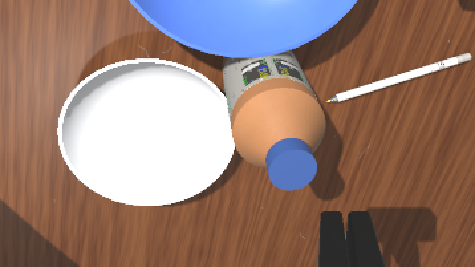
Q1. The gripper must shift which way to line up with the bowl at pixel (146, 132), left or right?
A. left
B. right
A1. A.

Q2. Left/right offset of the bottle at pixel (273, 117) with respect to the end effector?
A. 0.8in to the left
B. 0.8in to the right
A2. A.

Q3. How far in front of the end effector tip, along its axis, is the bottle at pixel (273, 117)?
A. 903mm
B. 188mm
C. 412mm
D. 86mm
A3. B.

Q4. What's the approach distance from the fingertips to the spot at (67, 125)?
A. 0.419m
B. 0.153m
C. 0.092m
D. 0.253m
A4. D.

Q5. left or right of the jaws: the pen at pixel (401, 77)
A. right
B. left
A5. A.

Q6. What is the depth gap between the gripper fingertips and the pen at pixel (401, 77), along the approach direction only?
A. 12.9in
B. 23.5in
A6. A.

